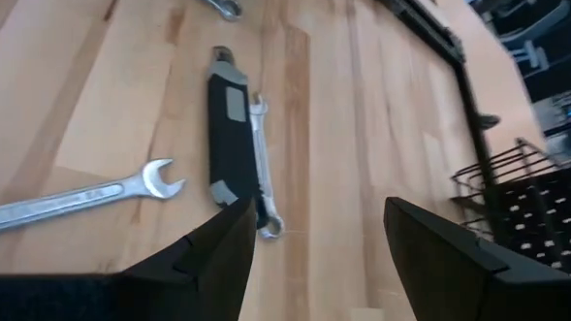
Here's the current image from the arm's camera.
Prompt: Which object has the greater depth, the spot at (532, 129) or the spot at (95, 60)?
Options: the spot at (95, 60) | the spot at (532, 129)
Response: the spot at (532, 129)

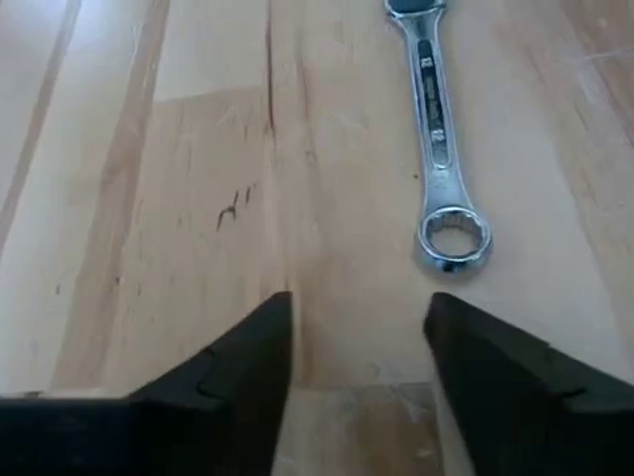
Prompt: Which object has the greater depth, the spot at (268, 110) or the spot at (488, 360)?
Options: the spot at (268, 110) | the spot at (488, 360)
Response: the spot at (268, 110)

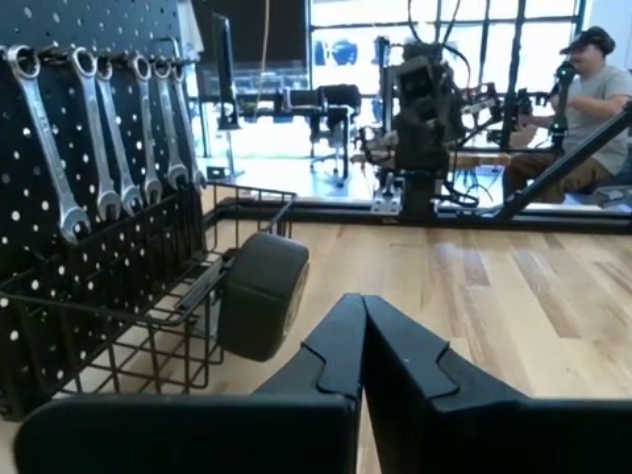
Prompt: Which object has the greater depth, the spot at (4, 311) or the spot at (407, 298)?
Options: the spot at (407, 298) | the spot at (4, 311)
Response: the spot at (407, 298)

